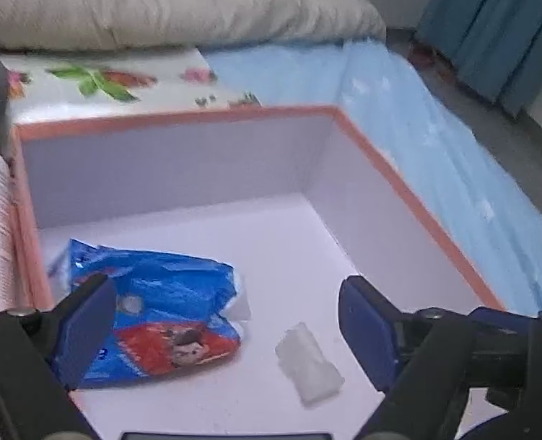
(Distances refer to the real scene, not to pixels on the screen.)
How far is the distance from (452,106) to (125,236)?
6.407ft

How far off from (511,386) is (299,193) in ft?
1.606

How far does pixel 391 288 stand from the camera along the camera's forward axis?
0.488 metres

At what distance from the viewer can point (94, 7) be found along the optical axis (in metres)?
0.604

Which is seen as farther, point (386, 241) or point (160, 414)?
point (386, 241)

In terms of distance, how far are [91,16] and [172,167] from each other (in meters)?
0.274

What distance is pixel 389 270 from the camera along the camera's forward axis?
48.6 cm

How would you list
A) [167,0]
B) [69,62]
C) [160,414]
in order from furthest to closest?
[167,0], [69,62], [160,414]

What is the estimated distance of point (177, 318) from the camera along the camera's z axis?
1.275ft

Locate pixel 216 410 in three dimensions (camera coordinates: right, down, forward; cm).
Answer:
(-3.9, 14.4, 38.7)

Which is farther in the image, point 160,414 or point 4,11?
point 4,11

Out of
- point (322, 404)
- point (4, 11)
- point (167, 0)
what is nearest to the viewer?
point (322, 404)

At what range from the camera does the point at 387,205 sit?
0.476 metres

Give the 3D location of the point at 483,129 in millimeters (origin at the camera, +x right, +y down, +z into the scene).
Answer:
(884, -356, 2096)

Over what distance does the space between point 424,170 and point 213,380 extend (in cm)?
42.6

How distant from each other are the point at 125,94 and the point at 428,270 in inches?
14.27

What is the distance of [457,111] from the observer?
212.8 cm

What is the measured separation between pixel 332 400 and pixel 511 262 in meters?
0.313

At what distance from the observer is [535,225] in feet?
2.321

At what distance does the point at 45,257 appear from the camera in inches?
17.01

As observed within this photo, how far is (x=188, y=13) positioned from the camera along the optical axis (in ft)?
2.249

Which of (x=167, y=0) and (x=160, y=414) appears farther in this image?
(x=167, y=0)

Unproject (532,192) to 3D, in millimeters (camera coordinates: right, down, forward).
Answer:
(1009, -84, 1903)
